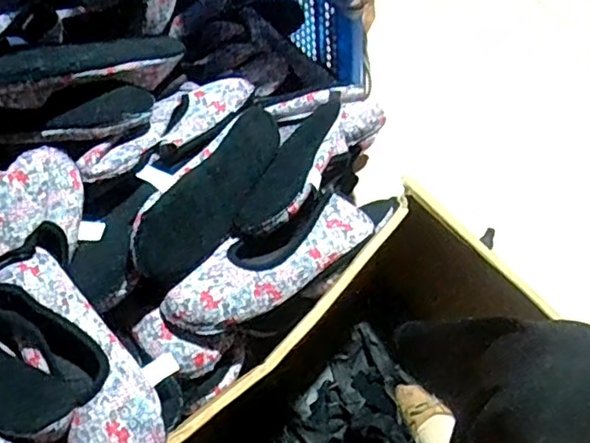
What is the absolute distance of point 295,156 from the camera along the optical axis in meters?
0.776

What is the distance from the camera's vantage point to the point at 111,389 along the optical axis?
1.828 feet

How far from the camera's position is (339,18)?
1.005 meters

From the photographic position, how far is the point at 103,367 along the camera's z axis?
0.571m

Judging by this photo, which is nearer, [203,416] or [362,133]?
[203,416]

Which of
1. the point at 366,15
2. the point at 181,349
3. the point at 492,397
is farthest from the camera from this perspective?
the point at 366,15

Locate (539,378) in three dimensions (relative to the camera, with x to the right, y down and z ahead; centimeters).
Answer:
(15.2, 9.8, 38.5)

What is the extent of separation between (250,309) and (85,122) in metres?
0.299

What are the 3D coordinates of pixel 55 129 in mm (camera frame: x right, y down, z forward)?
(-281, -108, 724)

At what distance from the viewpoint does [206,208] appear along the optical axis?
681mm

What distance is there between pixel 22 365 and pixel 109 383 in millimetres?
99

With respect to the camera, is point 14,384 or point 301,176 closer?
point 14,384

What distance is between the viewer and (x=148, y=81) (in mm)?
802

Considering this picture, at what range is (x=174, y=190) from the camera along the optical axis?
25.58 inches

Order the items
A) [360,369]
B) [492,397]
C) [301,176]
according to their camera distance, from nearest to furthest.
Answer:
1. [492,397]
2. [301,176]
3. [360,369]

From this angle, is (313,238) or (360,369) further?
(360,369)

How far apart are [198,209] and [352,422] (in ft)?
1.120

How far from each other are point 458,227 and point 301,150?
0.231 m

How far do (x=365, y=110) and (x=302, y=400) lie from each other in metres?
0.422

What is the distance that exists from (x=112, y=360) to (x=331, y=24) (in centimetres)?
68.8

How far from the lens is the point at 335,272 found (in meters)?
0.729

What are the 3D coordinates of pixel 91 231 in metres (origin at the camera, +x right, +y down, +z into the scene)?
(-0.234, 0.011, 0.709)

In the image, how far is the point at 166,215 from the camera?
643 millimetres
